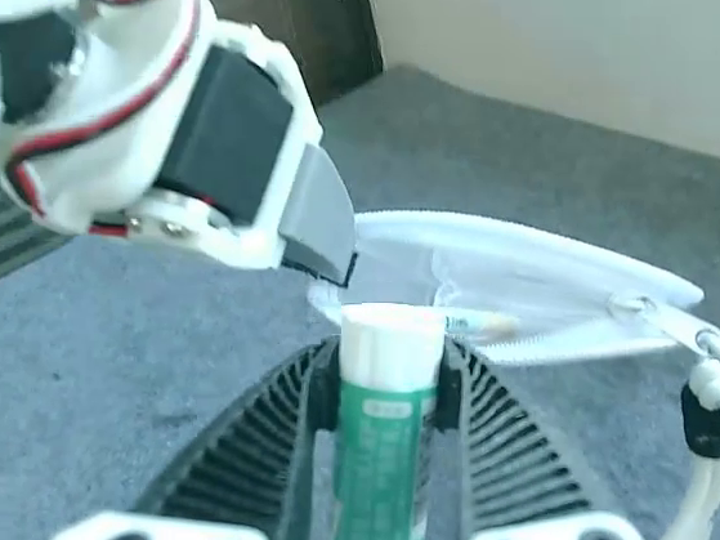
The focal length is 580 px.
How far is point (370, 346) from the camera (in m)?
0.11
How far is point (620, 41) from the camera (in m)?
0.49
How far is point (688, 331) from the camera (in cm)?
15.5
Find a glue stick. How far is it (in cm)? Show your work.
Location: (390, 340)
Edge pixels: (338, 425), (431, 432)
Size in the image = √((431 − 338)² + (432 − 425)²) = 93 px
True size ≈ 1.8 cm
Depth = focal length × true size ÷ size in the image = 580 × 1.8 ÷ 93 = 11.2 cm
